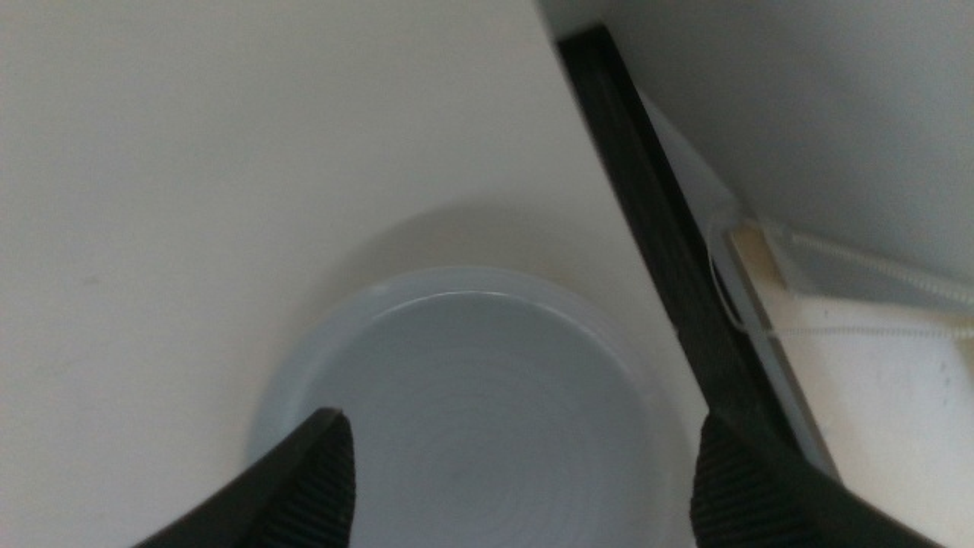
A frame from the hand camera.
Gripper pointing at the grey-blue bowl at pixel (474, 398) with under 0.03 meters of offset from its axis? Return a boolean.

false

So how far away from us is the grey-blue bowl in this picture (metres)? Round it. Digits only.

0.29

